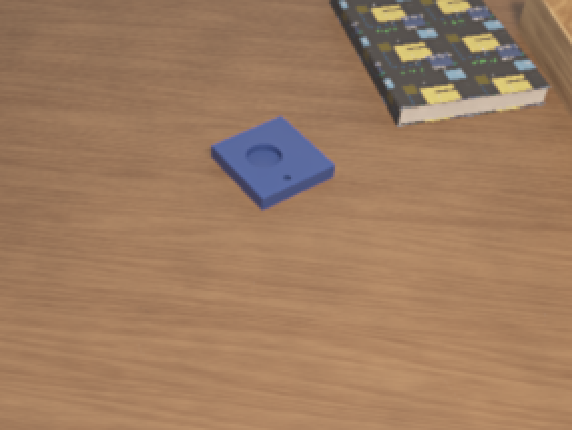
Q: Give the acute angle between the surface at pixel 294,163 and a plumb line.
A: 90°.
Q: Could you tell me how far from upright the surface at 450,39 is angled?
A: 90°.
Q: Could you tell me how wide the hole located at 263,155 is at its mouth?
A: 3.0 cm.
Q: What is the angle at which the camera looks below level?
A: 45°.
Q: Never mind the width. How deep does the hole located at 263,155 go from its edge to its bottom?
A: 0.7 cm.
